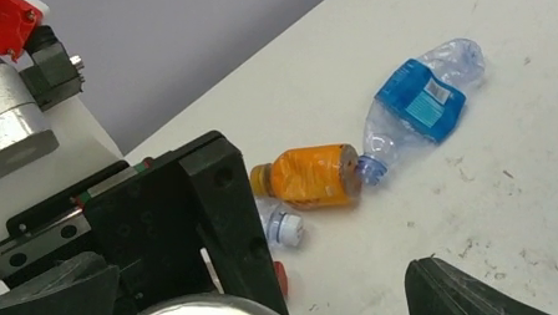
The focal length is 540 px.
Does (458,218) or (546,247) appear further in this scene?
(458,218)

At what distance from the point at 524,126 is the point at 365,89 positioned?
0.631ft

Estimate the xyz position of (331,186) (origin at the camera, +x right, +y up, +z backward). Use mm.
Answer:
(54, -30, -555)

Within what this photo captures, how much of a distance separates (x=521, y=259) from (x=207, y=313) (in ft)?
1.461

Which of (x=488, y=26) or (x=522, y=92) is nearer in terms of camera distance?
(x=522, y=92)

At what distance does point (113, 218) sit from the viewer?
0.199 meters

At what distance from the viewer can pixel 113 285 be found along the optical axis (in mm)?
145

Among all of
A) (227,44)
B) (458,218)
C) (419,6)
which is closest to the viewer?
(458,218)

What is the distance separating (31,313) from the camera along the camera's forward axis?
0.313ft

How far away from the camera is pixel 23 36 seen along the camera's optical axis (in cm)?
16.5

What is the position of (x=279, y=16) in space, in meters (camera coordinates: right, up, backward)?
(0.001, 0.211, -0.834)

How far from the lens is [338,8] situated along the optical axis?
78.8 centimetres

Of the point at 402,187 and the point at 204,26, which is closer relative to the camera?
the point at 402,187

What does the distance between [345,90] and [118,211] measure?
522 millimetres

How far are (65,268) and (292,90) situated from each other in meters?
0.613

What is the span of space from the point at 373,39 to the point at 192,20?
0.807 feet

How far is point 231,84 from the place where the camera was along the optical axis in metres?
0.769

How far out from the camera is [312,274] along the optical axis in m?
0.554

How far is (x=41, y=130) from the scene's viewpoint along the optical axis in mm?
164

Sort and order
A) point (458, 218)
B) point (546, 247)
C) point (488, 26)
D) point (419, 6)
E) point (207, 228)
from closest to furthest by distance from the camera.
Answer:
1. point (207, 228)
2. point (546, 247)
3. point (458, 218)
4. point (488, 26)
5. point (419, 6)

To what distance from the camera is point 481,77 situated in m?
0.631

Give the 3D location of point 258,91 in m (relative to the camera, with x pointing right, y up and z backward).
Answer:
(-0.028, 0.088, -0.742)

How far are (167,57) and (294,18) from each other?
0.700 feet
